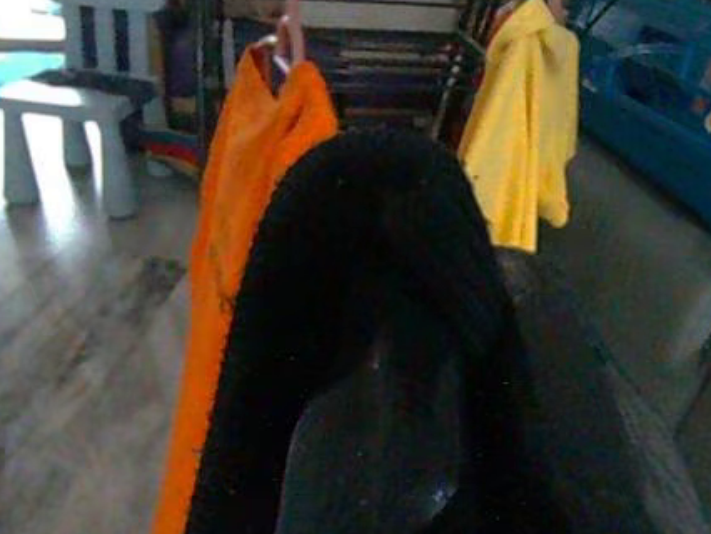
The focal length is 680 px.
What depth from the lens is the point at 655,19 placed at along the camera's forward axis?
97.0 centimetres

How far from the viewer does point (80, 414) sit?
1093mm

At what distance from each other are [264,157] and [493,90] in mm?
173

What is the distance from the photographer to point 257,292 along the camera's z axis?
0.261 feet

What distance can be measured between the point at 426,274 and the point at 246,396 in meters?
0.028

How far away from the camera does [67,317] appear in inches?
50.33

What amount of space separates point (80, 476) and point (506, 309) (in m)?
1.055

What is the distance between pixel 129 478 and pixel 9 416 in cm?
22.4

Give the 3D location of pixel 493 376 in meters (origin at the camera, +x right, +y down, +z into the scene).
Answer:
(0.014, 0.011, 0.067)

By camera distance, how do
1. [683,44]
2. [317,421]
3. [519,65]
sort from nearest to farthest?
[317,421], [519,65], [683,44]

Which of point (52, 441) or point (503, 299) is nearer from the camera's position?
point (503, 299)

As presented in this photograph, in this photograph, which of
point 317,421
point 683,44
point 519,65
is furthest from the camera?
point 683,44

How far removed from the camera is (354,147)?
0.075 meters

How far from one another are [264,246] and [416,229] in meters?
0.019

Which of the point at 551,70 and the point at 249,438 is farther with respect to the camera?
the point at 551,70

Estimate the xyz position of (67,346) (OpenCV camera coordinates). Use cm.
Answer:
(-48.8, 13.3, 121.5)

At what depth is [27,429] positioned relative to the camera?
106.1cm

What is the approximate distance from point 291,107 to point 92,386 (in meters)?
0.856

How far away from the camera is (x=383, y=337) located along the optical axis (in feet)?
0.219

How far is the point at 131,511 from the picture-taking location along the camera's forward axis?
0.968 m

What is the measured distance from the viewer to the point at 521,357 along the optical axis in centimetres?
6.5

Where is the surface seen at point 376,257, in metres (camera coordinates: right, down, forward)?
(0.002, -0.001, 0.072)

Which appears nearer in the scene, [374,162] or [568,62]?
[374,162]
